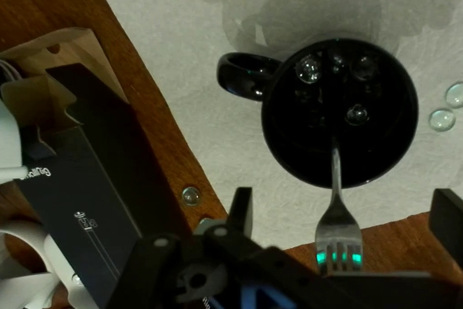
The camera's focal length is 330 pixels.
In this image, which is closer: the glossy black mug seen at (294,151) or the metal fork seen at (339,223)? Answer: the metal fork
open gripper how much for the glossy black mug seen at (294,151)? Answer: about 8.1 cm
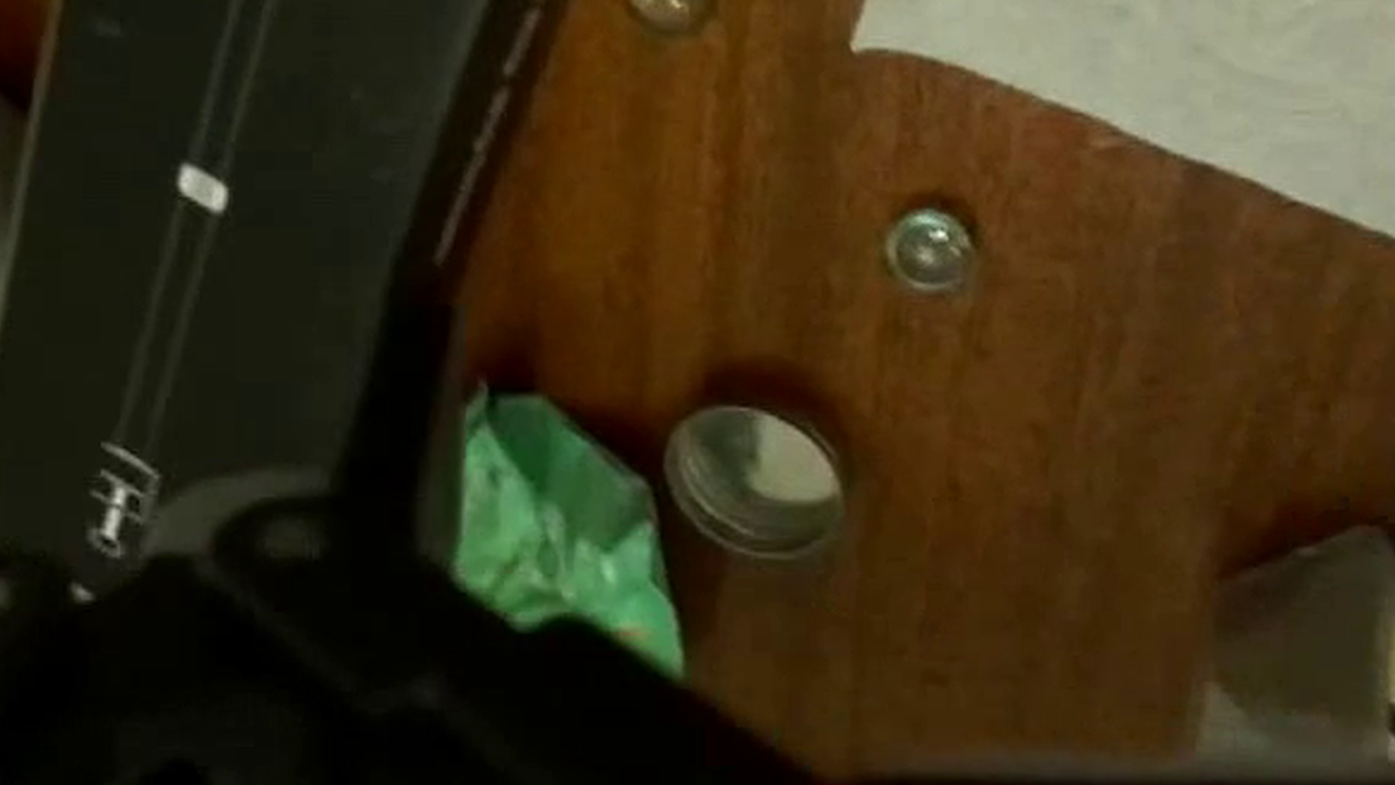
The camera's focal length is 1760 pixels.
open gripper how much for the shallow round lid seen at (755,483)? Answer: about 4.1 cm
